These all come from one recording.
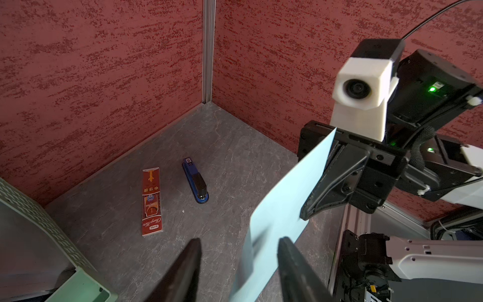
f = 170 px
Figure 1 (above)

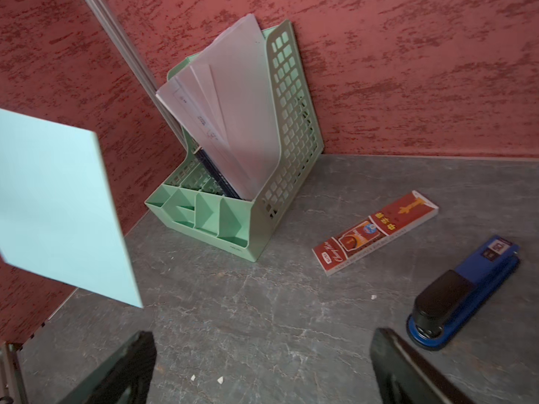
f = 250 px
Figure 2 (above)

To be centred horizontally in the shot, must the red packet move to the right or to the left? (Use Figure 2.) left
